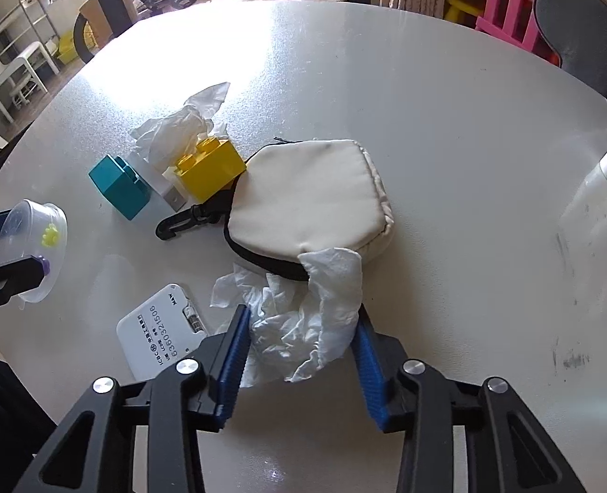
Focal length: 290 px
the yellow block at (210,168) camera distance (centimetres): 13.9
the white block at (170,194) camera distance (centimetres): 14.9
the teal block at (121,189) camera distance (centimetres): 14.4
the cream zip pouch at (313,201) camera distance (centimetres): 13.1
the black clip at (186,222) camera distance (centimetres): 15.1
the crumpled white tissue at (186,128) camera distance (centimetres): 15.2
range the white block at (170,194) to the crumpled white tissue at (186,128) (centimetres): 4.1
